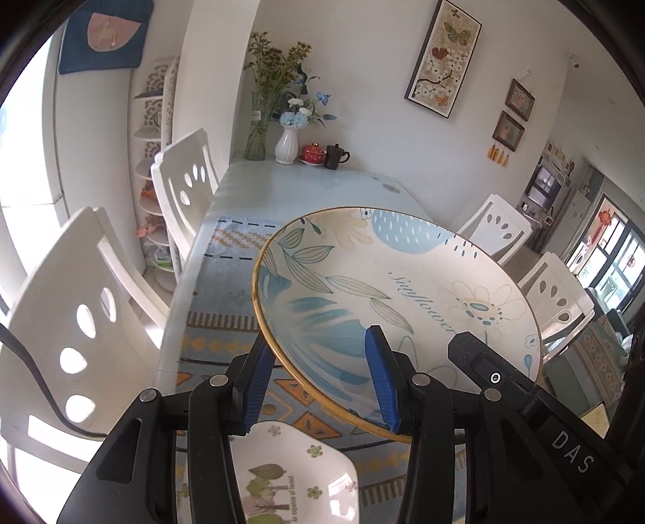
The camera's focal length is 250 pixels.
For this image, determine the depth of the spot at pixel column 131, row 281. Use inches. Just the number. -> 13.6
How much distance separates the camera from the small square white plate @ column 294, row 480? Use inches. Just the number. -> 8.2
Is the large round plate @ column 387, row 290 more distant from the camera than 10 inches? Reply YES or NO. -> NO
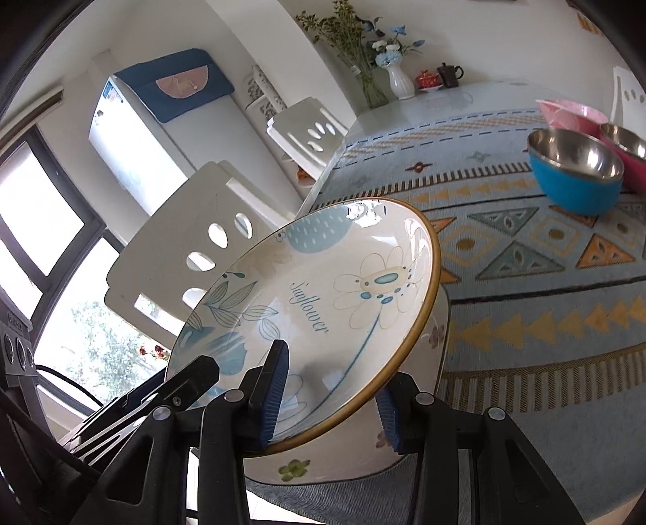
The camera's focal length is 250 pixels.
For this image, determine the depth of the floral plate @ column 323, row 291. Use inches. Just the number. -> 6.8
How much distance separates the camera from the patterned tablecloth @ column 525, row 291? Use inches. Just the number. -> 5.8
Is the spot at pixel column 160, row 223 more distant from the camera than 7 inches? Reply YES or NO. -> YES
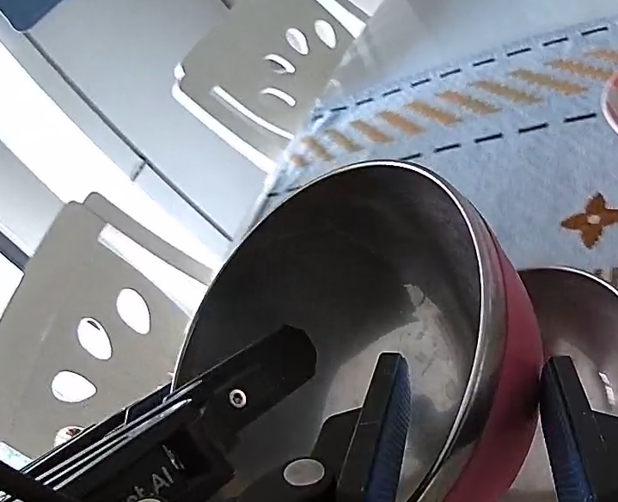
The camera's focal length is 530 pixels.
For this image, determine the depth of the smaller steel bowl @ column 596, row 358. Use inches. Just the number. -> 7.5
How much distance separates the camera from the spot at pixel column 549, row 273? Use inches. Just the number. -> 8.2
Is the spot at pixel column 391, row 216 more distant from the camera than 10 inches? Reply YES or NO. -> NO
